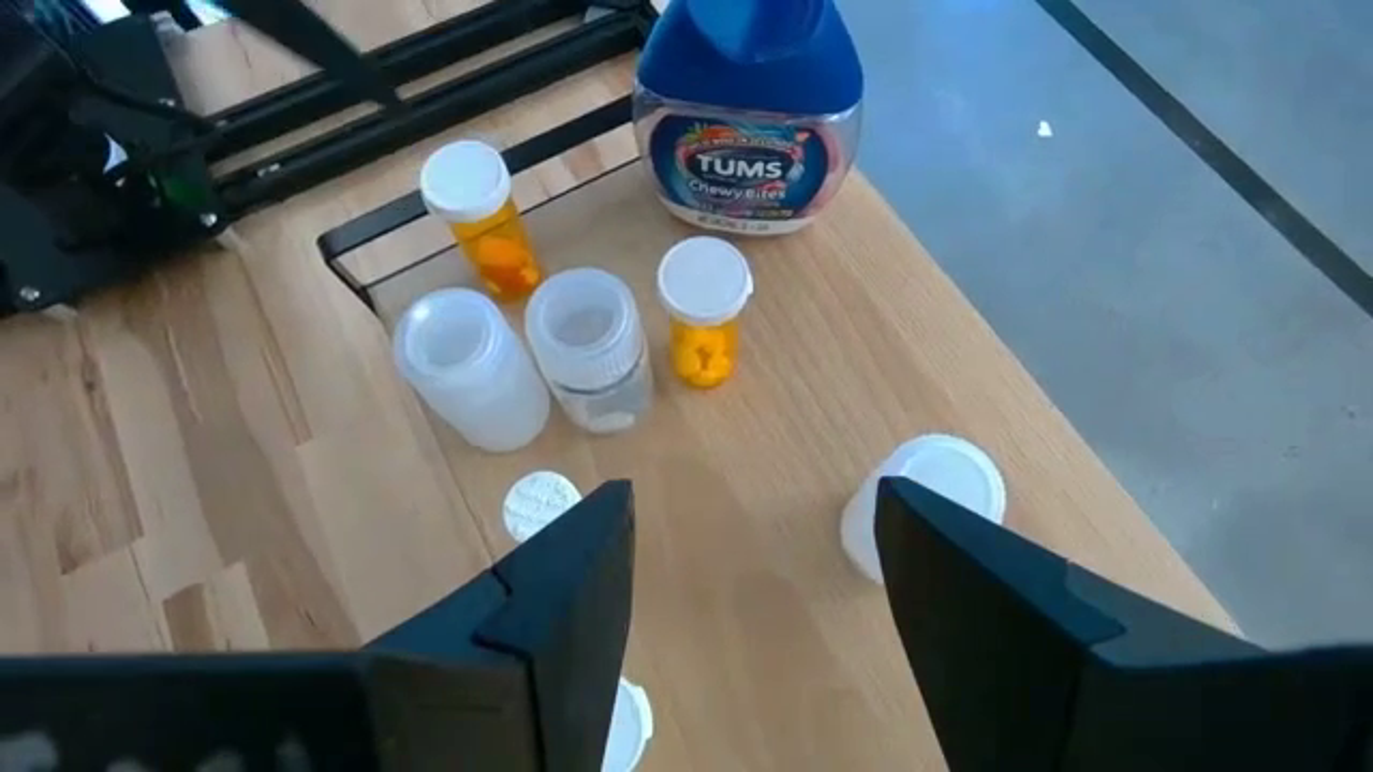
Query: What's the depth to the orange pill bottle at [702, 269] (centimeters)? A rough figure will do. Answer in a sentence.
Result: The depth is 20cm.
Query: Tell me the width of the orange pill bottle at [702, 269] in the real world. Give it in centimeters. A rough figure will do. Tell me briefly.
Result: Around 2cm, I'd say.
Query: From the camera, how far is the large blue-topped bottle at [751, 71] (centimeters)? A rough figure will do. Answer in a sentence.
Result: I'd estimate 20cm.
